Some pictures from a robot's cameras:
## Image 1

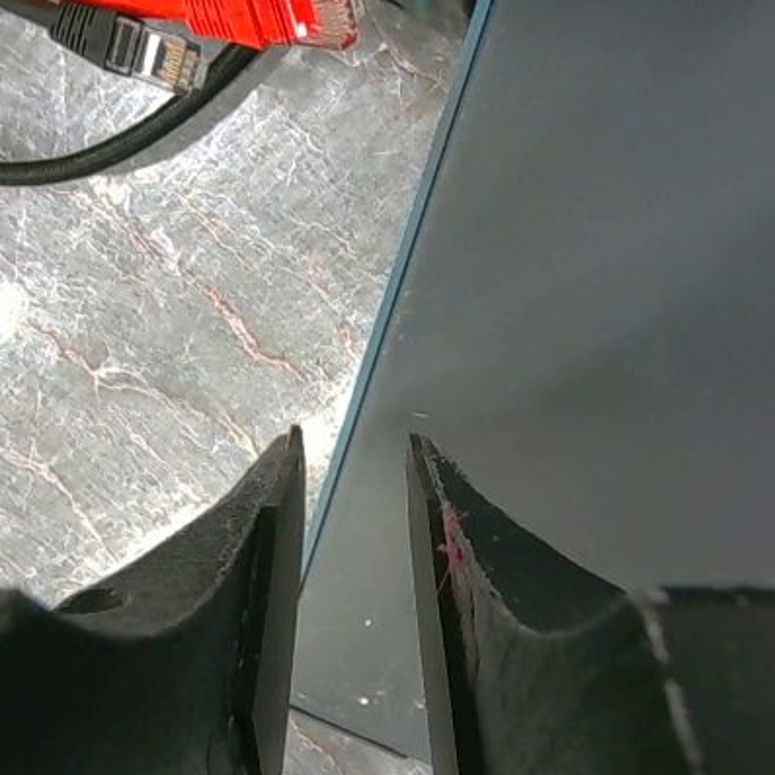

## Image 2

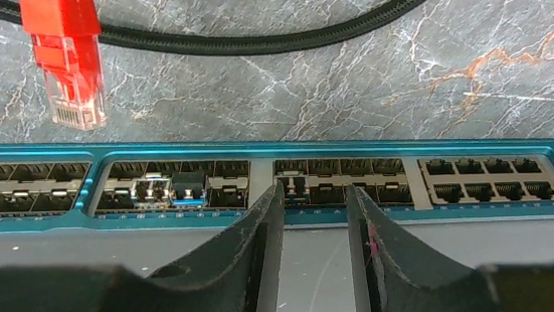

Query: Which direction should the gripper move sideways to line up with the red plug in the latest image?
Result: left
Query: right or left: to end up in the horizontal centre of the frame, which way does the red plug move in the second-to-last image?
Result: right
